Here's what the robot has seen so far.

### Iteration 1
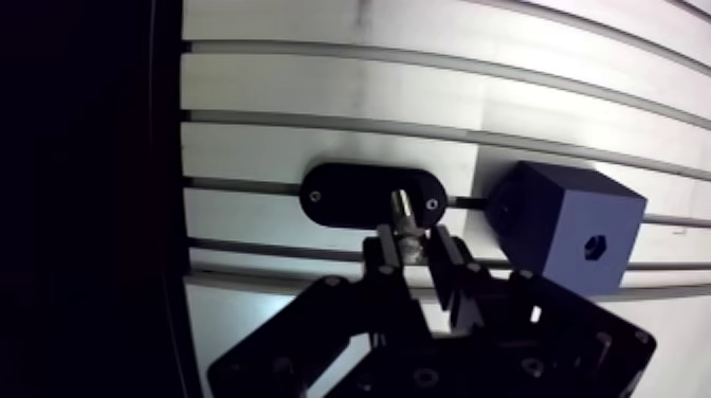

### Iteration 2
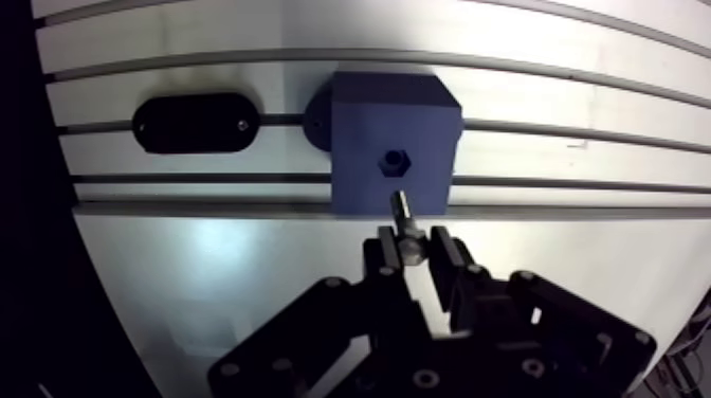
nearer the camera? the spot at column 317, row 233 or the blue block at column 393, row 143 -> the blue block at column 393, row 143
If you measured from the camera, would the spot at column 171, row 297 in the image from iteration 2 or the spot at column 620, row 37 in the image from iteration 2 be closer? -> the spot at column 620, row 37 in the image from iteration 2
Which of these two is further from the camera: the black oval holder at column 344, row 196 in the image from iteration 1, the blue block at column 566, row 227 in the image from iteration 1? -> the black oval holder
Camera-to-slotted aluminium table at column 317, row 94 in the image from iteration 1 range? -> 26.6 centimetres
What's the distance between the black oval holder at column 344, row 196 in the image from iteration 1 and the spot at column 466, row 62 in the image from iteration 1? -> 12.8 centimetres
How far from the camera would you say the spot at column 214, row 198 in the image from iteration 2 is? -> 33.6 centimetres
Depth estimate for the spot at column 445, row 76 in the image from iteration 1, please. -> 26.0 centimetres
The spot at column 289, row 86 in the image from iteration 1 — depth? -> 26.4 centimetres
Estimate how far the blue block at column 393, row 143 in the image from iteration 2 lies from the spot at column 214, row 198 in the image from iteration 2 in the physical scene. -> 17.5 centimetres
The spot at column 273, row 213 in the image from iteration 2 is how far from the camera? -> 33.5 centimetres
